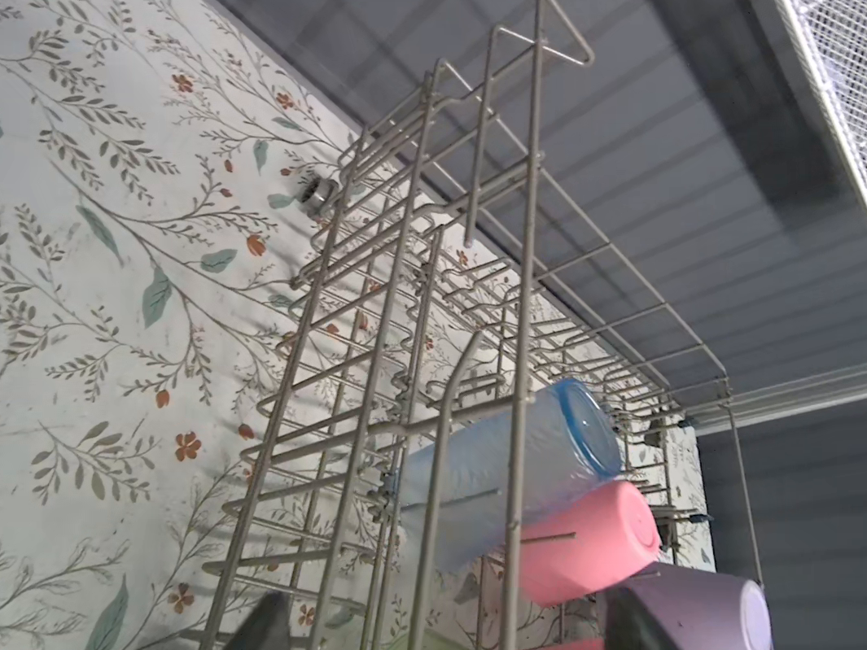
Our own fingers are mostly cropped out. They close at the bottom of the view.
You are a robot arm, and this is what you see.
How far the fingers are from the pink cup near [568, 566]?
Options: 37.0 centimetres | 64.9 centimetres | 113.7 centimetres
37.0 centimetres
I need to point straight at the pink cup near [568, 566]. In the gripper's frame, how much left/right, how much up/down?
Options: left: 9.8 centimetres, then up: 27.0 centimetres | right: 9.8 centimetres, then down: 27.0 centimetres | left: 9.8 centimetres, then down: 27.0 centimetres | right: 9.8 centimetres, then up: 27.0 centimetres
right: 9.8 centimetres, then down: 27.0 centimetres
